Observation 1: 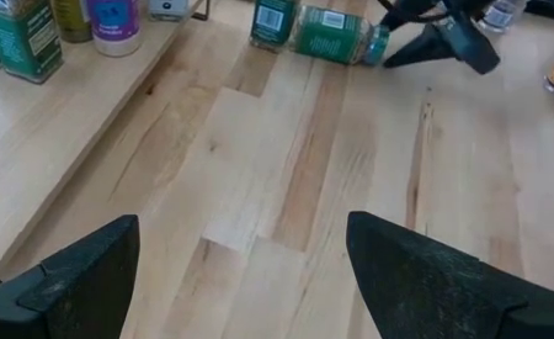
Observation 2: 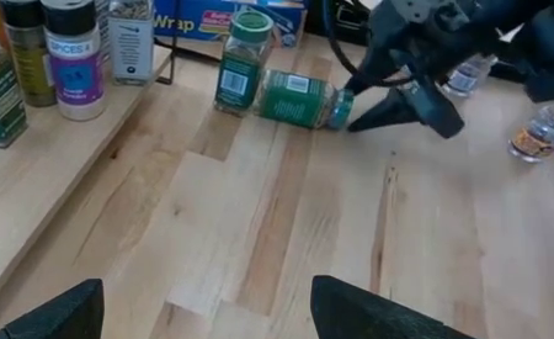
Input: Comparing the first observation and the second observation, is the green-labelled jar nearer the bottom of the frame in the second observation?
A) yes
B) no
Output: A)
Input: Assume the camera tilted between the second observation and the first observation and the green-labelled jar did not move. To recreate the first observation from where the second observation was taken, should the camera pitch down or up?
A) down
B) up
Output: A)
